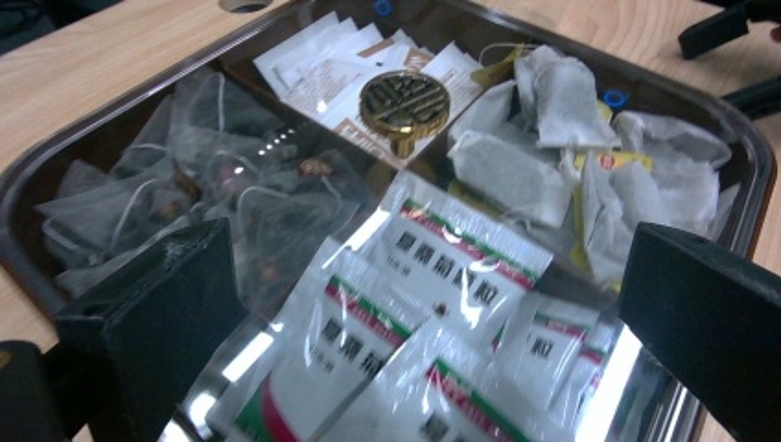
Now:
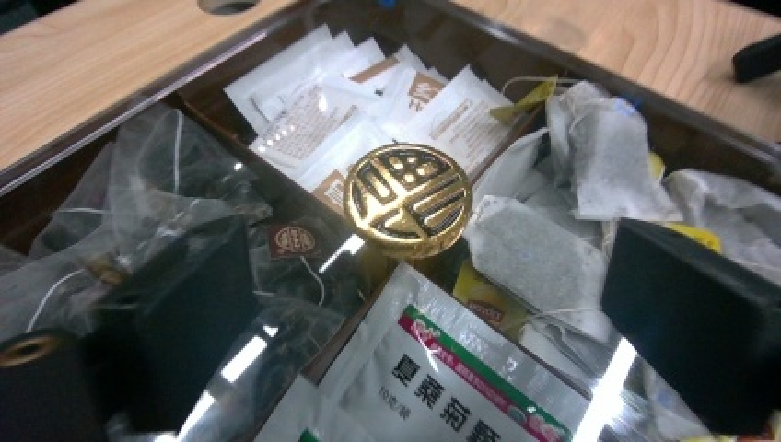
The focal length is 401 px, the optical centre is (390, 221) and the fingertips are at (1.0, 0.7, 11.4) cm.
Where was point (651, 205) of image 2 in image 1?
[597, 135]
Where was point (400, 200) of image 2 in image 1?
[398, 104]
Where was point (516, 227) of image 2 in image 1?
[491, 152]
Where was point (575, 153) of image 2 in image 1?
[538, 100]
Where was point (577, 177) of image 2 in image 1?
[539, 116]
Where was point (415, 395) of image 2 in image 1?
[413, 258]
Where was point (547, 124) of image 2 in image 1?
[515, 78]
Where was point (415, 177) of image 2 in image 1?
[409, 90]
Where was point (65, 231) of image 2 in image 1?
[133, 166]
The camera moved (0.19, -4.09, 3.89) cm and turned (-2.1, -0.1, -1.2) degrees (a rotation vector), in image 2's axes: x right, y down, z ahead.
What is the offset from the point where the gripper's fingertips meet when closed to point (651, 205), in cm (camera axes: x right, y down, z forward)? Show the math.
In image 1: (597, 135)
Lens distortion: small
Corrected for the turn = (597, 135) rotated by (2.1, 0.1, 1.2) degrees = (602, 124)
Shift in y = 124 - 205 = -81 px
Pixels from centre = 124 - 221 = -97 px
Depth = (focal length * move down - pixels from centre * move ahead) / shift = (401 * (-4.09) - (-97) * 3.89) / (-81) = (-1640.09 - (-377.33)) / (-81) = -1262.76 / (-81) = 15.6 cm
Right of the camera = (x - centre x) * depth / focal length = (651 - 390) * 15.6 / 401 = 10.2 cm
Down from the camera = (y - centre y) * depth / focal length = (205 - 221) * 15.6 / 401 = -0.6 cm
From the fingertips = (right, down, depth) - fingertips = (10.2, -0.6, 15.6) - (1.0, 0.7, 11.4) = (9.2, -1.3, 4.2) cm
Between the fingers? no
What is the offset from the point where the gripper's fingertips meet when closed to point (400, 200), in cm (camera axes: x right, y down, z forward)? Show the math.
In image 1: (398, 104)
Lens distortion: small
Corrected for the turn = (398, 104) rotated by (2.1, 0.1, 1.2) degrees = (401, 88)
Shift in y = 88 - 200 = -112 px
Pixels from centre = 88 - 221 = -133 px
Depth = (focal length * move down - pixels from centre * move ahead) / shift = (401 * (-4.09) - (-133) * 3.89) / (-112) = (-1640.09 - (-517.37)) / (-112) = -1122.72 / (-112) = 10.0 cm
Right of the camera = (x - centre x) * depth / focal length = (400 - 390) * 10.0 / 401 = 0.2 cm
Down from the camera = (y - centre y) * depth / focal length = (200 - 221) * 10.0 / 401 = -0.5 cm
From the fingertips = (right, down, depth) - fingertips = (0.2, -0.5, 10.0) - (1.0, 0.7, 11.4) = (-0.8, -1.2, -1.4) cm
Between the fingers? maybe
